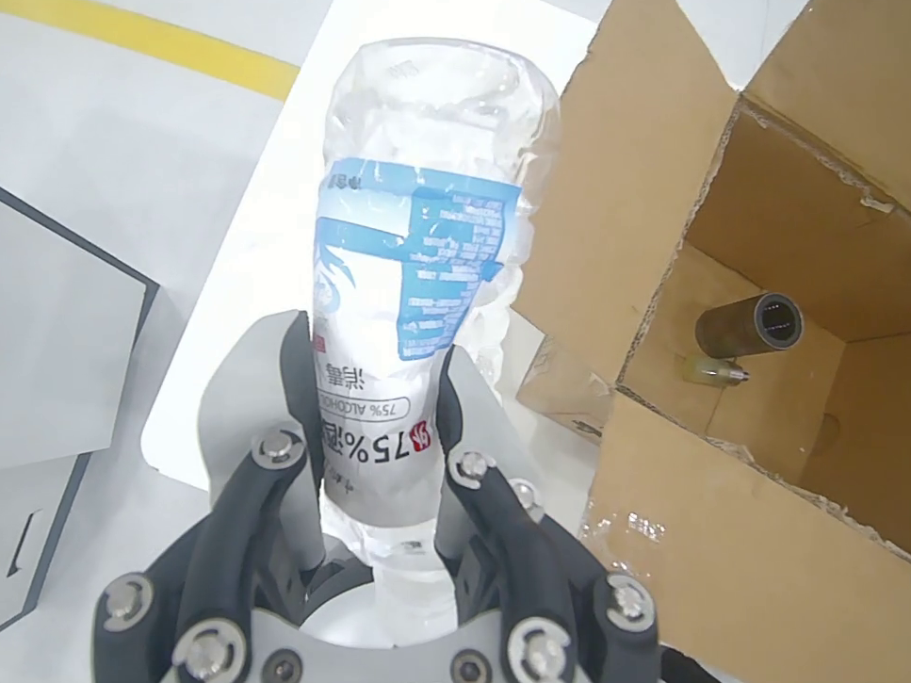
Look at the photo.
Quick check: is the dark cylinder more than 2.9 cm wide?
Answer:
Yes.
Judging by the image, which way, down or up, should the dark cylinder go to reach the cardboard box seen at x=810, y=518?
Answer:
down
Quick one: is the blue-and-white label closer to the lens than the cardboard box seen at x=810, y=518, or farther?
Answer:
closer
